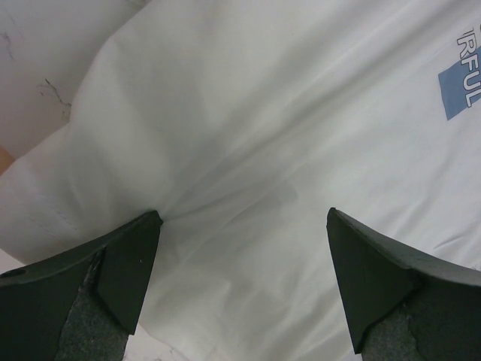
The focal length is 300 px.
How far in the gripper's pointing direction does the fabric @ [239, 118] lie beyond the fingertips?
Roughly 3.6cm
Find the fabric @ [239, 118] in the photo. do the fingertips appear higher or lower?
Lower
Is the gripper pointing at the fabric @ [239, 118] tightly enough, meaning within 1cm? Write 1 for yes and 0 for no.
0
